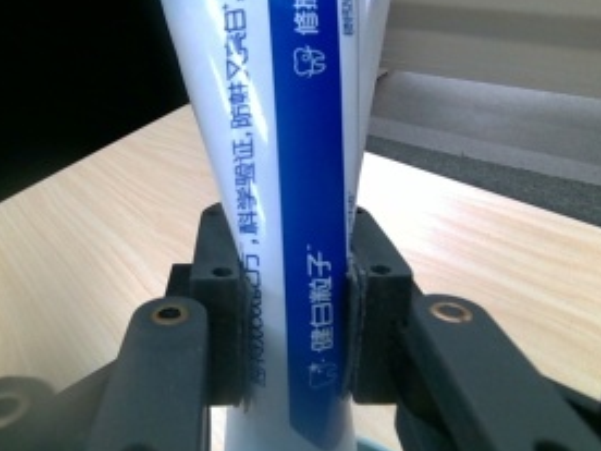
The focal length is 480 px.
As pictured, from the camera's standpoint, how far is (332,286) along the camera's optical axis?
0.278 ft

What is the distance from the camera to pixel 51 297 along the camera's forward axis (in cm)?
35.4

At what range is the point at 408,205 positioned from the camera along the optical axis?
0.382 meters

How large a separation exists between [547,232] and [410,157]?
133.9 centimetres

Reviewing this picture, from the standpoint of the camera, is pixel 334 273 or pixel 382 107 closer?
pixel 334 273

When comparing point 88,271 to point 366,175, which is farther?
point 366,175

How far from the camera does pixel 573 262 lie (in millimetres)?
317

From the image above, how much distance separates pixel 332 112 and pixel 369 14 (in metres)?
0.018

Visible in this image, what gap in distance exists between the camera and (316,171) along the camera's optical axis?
7.9 cm

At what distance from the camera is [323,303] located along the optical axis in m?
0.085

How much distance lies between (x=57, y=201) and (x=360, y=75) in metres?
0.468

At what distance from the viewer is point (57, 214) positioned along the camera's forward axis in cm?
44.6

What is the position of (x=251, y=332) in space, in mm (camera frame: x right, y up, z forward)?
(-9, -19, 86)

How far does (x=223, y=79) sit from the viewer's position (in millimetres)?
76

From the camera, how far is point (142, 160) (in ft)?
1.660

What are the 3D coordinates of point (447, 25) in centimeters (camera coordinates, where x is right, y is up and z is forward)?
(40.8, 56.5, 137.2)

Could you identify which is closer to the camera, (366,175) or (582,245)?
(582,245)

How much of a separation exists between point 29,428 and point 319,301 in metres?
0.049

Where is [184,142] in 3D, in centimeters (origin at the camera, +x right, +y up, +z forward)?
(-13.2, 9.4, 52.1)

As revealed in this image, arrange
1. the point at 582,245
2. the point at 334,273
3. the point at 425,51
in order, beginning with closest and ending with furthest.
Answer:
1. the point at 334,273
2. the point at 582,245
3. the point at 425,51

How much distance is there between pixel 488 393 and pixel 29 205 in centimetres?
51.3

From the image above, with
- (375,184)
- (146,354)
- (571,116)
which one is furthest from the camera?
(571,116)

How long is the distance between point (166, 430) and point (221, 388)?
3.5 centimetres
